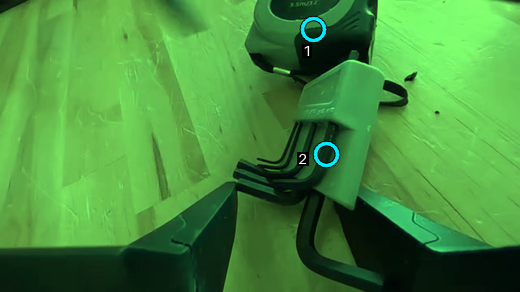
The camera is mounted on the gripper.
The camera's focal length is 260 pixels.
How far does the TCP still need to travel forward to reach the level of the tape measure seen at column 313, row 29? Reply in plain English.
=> Along the tool axis, the tape measure seen at column 313, row 29 sits beyond the tool tip by 1.0in.
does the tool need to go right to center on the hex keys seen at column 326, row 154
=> yes
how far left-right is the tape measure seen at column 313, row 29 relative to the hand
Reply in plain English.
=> The left-right offset of the tape measure seen at column 313, row 29 with respect to the end effector is 0.4in right.
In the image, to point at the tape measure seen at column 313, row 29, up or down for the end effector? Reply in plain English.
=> Pointing the TCP at the tape measure seen at column 313, row 29 means moving it in the image up.
